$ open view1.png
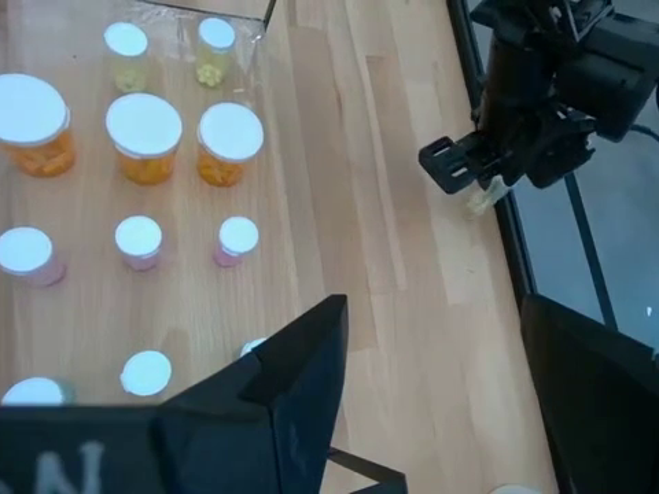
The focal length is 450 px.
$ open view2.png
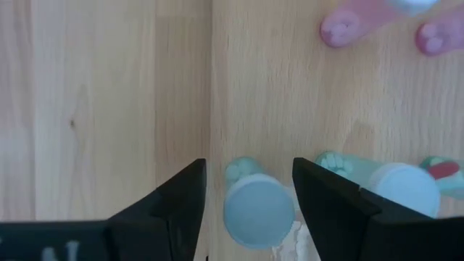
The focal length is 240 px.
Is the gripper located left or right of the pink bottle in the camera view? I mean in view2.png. left
